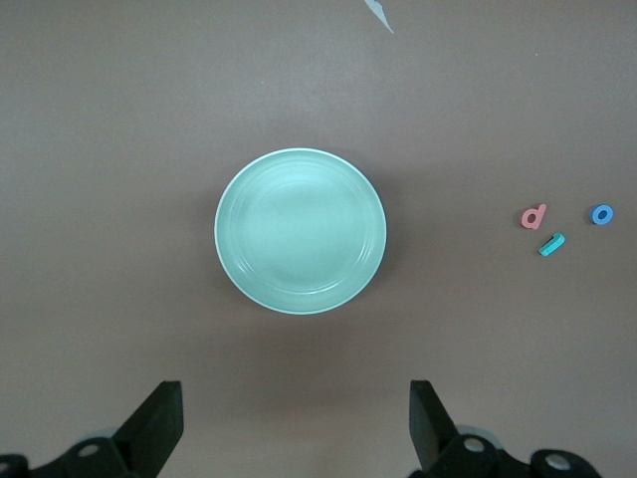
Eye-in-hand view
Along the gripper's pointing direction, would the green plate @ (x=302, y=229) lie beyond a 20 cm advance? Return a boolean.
true

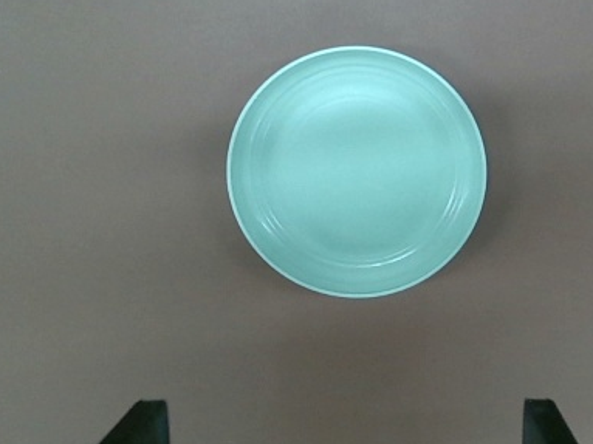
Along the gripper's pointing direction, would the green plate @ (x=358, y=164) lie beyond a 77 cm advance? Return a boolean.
false

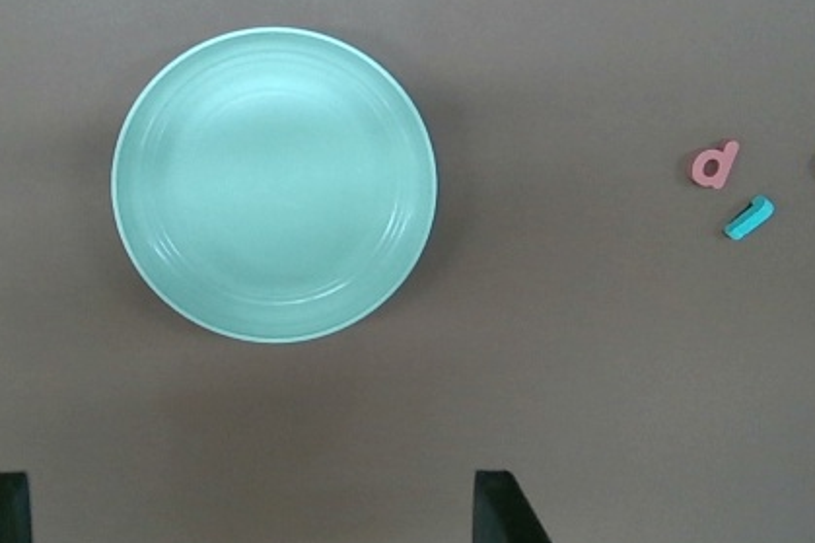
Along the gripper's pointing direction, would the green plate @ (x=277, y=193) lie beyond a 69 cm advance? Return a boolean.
false

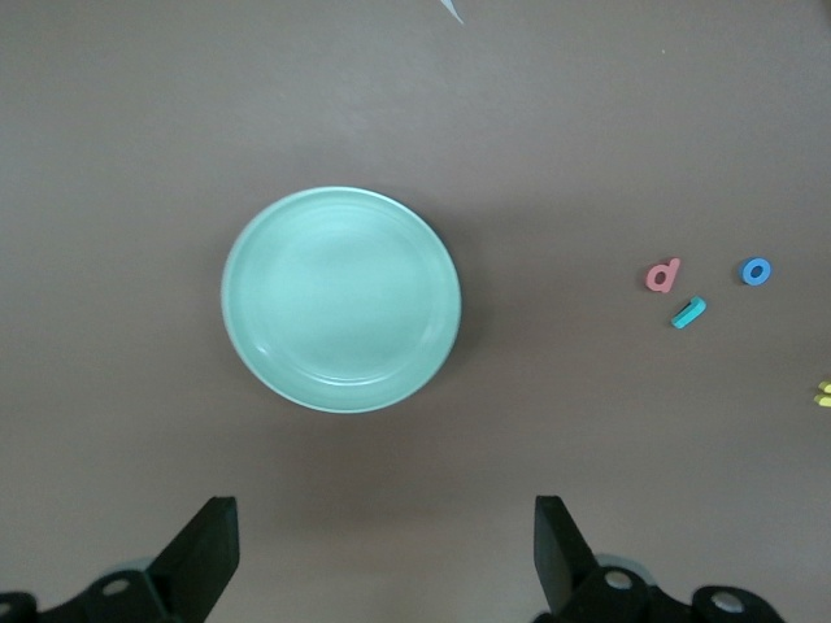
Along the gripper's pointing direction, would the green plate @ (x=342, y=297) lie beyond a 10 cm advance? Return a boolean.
true

